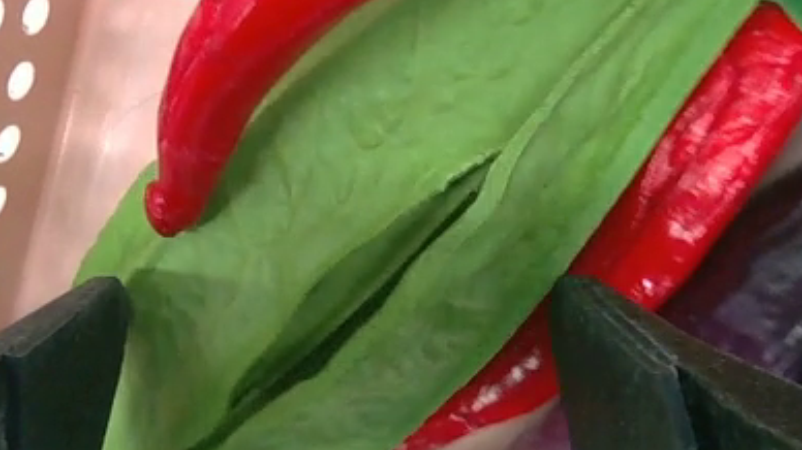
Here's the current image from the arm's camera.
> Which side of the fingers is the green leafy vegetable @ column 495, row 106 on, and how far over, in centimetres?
2.5 to the right
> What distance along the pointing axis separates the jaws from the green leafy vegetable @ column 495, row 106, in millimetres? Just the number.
8
